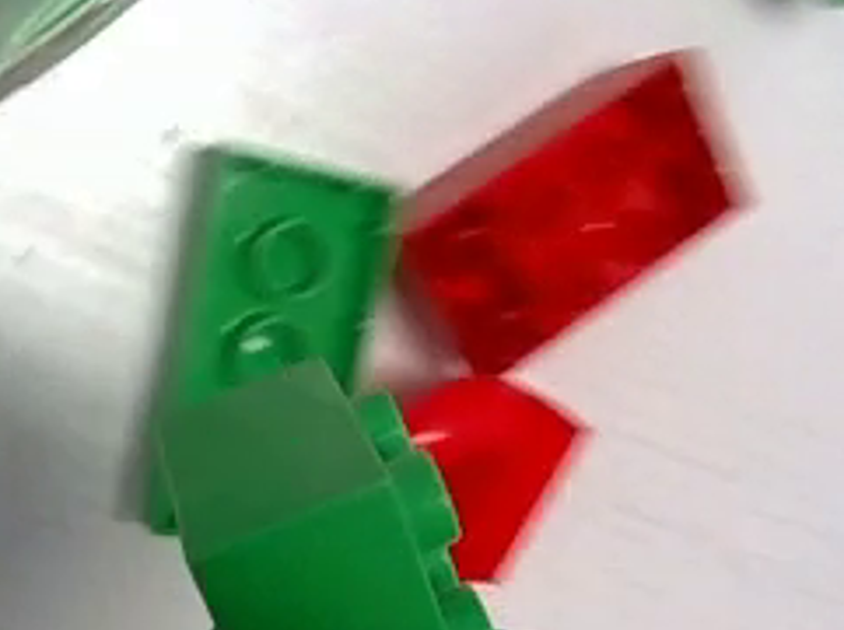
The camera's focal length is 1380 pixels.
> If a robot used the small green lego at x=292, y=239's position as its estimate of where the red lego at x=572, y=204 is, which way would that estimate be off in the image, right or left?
left
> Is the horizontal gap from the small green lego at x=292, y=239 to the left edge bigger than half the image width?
no
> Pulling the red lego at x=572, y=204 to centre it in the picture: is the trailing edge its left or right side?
right
